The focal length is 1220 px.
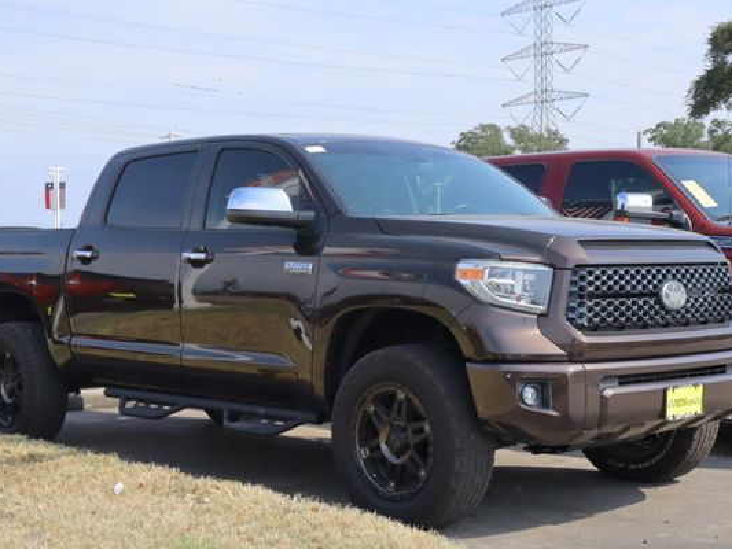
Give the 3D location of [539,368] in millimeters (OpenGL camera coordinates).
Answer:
(756, -411, -5358)

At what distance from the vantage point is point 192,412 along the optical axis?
10.5 meters

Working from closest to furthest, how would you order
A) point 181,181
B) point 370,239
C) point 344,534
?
point 344,534 → point 370,239 → point 181,181

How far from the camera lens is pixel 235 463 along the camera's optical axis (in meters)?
7.77

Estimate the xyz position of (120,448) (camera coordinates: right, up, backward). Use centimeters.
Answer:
(-169, -120, -839)

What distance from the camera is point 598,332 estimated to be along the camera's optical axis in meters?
5.55

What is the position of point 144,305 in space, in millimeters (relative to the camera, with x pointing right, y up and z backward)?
(-1306, -182, -7207)

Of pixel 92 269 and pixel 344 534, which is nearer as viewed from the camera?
pixel 344 534

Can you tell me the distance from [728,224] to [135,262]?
374 cm

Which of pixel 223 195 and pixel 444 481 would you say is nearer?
pixel 444 481

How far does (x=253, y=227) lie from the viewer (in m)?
6.70

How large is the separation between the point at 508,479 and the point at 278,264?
6.40 feet

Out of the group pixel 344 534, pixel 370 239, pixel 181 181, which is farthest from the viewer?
pixel 181 181

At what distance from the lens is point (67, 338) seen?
7.83 m

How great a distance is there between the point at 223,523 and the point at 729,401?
8.45 feet

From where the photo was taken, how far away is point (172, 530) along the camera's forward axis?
16.8ft

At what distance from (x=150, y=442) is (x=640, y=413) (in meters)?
4.20

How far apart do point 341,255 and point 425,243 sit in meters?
0.52

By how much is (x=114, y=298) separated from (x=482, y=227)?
268cm

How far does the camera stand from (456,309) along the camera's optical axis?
5.49 meters

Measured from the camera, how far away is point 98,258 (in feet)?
24.9

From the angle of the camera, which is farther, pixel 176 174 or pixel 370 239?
pixel 176 174

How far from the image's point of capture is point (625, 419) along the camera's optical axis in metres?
5.52
